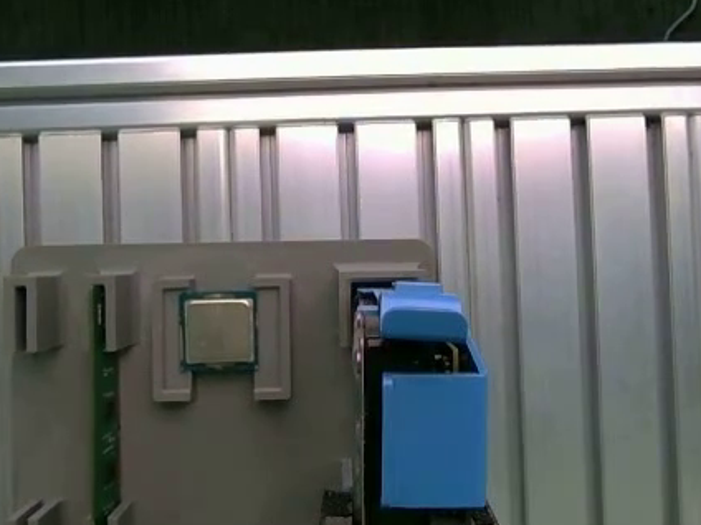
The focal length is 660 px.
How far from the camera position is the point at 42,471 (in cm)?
32.0

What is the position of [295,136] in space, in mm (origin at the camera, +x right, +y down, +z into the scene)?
(-28, -64, 327)

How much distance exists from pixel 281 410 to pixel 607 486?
0.17 meters

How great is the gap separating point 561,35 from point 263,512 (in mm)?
1054

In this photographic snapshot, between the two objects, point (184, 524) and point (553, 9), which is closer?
point (184, 524)

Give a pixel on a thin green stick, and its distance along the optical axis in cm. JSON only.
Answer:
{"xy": [100, 416], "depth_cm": 30.1}

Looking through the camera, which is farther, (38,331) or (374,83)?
(374,83)

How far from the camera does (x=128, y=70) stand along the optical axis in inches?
12.79

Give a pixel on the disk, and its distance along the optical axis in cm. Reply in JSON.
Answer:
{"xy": [427, 406], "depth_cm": 12.1}

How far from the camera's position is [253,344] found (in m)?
0.31

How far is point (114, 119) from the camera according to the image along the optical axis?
0.33m

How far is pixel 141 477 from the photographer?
321mm

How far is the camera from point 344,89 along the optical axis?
329 mm

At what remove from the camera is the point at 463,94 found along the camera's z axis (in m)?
0.33

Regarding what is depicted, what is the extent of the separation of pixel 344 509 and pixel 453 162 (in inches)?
8.64

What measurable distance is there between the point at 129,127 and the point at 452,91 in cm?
16.3

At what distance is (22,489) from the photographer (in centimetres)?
32.0

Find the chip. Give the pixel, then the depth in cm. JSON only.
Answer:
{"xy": [219, 327], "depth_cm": 30.7}

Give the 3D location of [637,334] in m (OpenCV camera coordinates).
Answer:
(0.146, 0.037, 0.330)

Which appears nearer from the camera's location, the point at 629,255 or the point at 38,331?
the point at 38,331
